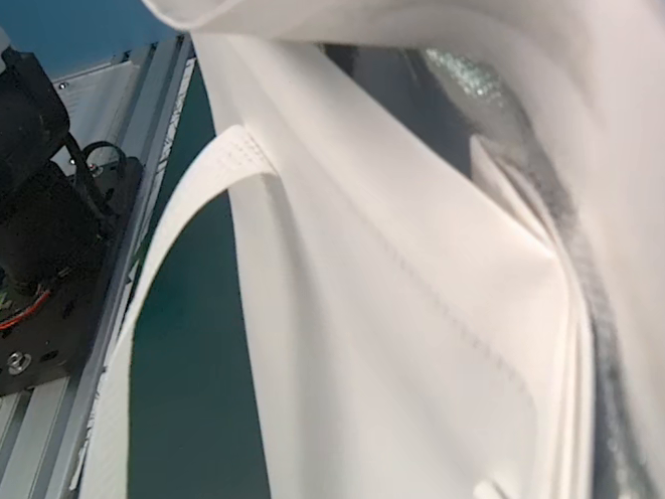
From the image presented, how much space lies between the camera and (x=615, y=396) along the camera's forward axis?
0.088 metres

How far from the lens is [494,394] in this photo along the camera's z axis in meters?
0.104

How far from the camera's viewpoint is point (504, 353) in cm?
10.0

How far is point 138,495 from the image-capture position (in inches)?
15.25

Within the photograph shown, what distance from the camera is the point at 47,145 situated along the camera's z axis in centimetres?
47.2

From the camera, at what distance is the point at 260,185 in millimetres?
161

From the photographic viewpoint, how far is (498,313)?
3.95 inches

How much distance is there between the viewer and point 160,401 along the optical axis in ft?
1.396
